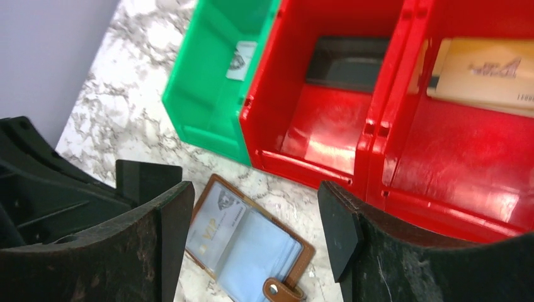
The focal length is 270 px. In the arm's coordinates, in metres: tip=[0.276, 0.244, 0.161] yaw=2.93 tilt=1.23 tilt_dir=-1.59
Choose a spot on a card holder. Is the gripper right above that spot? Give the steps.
Card holder: pixel (250, 253)
Going straight down, the gripper lands at: (333, 208)
Offset right in the image: about -0.092 m
Offset up in the image: about -0.042 m
Image right, in the arm's axes = (cos(yaw), sin(yaw)) = (cos(2.93), sin(2.93)) = (-0.978, 0.210)
Image up, in the arm's axes = (-sin(yaw), cos(yaw)) = (-0.210, -0.978)
Move = offset right * image right + offset up * image up = -0.092 * (-0.978, 0.210) + (-0.042) * (-0.210, -0.978) = (0.099, 0.022) m
New position = tip + move = (0.276, 0.244) + (0.099, 0.022) = (0.375, 0.266) m
Distance to move = sqrt(0.099^2 + 0.022^2) = 0.101 m
Lined up (within 0.02 m)? 0.101 >= 0.02, so no
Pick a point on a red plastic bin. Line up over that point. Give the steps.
Red plastic bin: pixel (308, 122)
Going straight down, the gripper lands at: (333, 208)
Offset right in the image: about -0.018 m
Offset up in the image: about 0.094 m
Image right, in the arm's axes = (cos(yaw), sin(yaw)) = (cos(2.93), sin(2.93)) = (-0.978, 0.210)
Image up, in the arm's axes = (-sin(yaw), cos(yaw)) = (-0.210, -0.978)
Move = offset right * image right + offset up * image up = -0.018 * (-0.978, 0.210) + 0.094 * (-0.210, -0.978) = (-0.002, -0.096) m
New position = tip + move = (0.276, 0.244) + (-0.002, -0.096) = (0.274, 0.148) m
Distance to move = sqrt((-0.002)^2 + (-0.096)^2) = 0.096 m
Lined up to begin with (within 0.02 m)? 0.096 >= 0.02, so no
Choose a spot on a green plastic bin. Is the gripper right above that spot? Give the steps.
Green plastic bin: pixel (227, 36)
Going straight down, the gripper lands at: (333, 208)
Offset right in the image: about -0.111 m
Offset up in the image: about 0.226 m
Image right, in the arm's axes = (cos(yaw), sin(yaw)) = (cos(2.93), sin(2.93)) = (-0.978, 0.210)
Image up, in the arm's axes = (-sin(yaw), cos(yaw)) = (-0.210, -0.978)
Move = offset right * image right + offset up * image up = -0.111 * (-0.978, 0.210) + 0.226 * (-0.210, -0.978) = (0.061, -0.244) m
New position = tip + move = (0.276, 0.244) + (0.061, -0.244) = (0.337, 0.000) m
Distance to move = sqrt(0.061^2 + (-0.244)^2) = 0.252 m
Lined up (within 0.02 m)? 0.252 >= 0.02, so no
